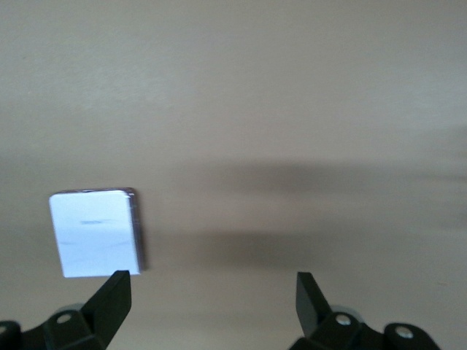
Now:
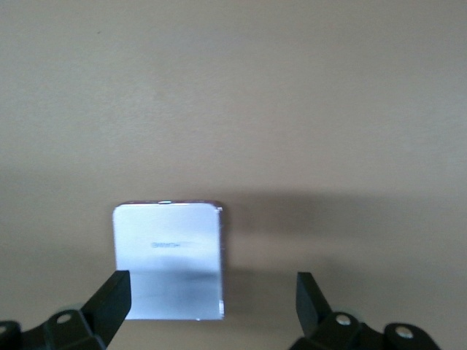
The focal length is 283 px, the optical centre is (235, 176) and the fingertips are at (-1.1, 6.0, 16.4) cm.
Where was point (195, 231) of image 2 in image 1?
[111, 211]
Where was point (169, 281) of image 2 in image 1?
[96, 248]
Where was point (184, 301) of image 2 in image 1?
[109, 262]
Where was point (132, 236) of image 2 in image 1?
[65, 217]
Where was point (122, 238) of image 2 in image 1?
[58, 219]
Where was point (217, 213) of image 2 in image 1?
[128, 197]
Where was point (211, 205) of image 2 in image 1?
[123, 192]
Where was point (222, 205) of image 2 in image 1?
[134, 192]
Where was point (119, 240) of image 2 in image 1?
[56, 220]
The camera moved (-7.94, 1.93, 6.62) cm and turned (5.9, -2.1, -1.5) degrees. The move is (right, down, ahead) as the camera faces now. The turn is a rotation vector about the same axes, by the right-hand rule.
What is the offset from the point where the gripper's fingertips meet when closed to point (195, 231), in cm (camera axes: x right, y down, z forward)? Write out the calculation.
Match in image 1: (111, 211)
Lens distortion: small
Corrected for the turn = (111, 211) rotated by (-5.9, 2.1, 1.5) degrees = (120, 237)
Shift in x = 120 − 195 = -75 px
Pixels from centre = 120 − 235 = -115 px
Depth = (focal length × move right − pixels from centre × move ahead) ÷ shift = (283 × (-7.94) − (-115) × 6.62) ÷ (-75) = (-2247.02 − (-761.3)) ÷ (-75) = -1485.72 ÷ (-75) = 19.8 cm
Right of the camera = (x − centre x) × depth ÷ focal length = (195 − 235) × 19.8 ÷ 283 = -2.8 cm
Down from the camera = (y − centre y) × depth ÷ focal length = (231 − 176) × 19.8 ÷ 283 = 3.8 cm
Offset = (right, down, depth) − fingertips = (-2.8, 3.8, 19.8) − (-1.1, 6.0, 16.4) = (-1.7, -2.2, 3.4) cm
Between the fingers? no
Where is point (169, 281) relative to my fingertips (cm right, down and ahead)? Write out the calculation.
Match in image 1: (96, 248)
Lens distortion: small
Corrected for the turn = (96, 248) rotated by (-5.9, 2.1, 1.5) degrees = (102, 275)
Shift in x = 102 − 169 = -67 px
Pixels from centre = 102 − 235 = -133 px
Depth = (focal length × move right − pixels from centre × move ahead) ÷ shift = (283 × (-7.94) − (-133) × 6.62) ÷ (-67) = (-2247.02 − (-880.46)) ÷ (-67) = -1366.56 ÷ (-67) = 20.4 cm
Right of the camera = (x − centre x) × depth ÷ focal length = (169 − 235) × 20.4 ÷ 283 = -4.8 cm
Down from the camera = (y − centre y) × depth ÷ focal length = (281 − 176) × 20.4 ÷ 283 = 7.6 cm
Offset = (right, down, depth) − fingertips = (-4.8, 7.6, 20.4) − (-1.1, 6.0, 16.4) = (-3.7, 1.6, 4.0) cm
Between the fingers? no
